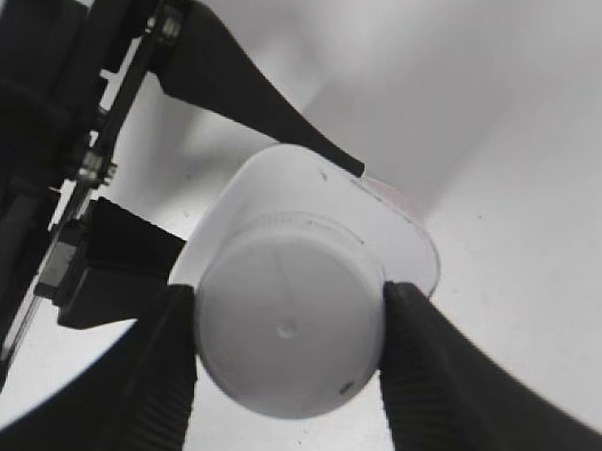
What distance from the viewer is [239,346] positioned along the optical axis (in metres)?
0.114

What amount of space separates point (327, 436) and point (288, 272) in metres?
0.165

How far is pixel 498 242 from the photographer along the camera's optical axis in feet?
0.734

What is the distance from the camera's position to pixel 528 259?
0.223m

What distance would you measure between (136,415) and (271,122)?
0.099m

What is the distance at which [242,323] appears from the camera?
0.113 meters

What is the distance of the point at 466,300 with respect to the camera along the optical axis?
0.755ft

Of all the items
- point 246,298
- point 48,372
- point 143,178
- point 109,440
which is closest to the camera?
point 109,440

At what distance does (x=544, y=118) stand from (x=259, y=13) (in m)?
0.117

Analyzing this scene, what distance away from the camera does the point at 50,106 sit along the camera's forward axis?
0.121 m

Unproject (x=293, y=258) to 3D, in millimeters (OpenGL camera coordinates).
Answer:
(-2, -7, -110)

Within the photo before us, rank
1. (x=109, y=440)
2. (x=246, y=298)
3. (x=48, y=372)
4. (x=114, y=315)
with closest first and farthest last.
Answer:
(x=109, y=440), (x=246, y=298), (x=114, y=315), (x=48, y=372)

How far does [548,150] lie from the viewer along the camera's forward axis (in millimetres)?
214

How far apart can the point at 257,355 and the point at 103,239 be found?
7.8cm

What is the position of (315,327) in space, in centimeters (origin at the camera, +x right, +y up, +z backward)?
(0.3, -2.0, -11.2)

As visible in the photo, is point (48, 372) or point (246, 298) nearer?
point (246, 298)

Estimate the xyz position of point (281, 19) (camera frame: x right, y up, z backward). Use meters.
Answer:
(-0.008, 0.082, -0.221)

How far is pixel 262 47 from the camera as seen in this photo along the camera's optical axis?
0.224 metres

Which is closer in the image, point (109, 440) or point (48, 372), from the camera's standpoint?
point (109, 440)

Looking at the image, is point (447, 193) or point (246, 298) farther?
point (447, 193)

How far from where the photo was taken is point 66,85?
0.126m

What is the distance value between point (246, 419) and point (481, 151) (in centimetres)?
15.5

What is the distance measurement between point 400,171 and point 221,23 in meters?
0.107
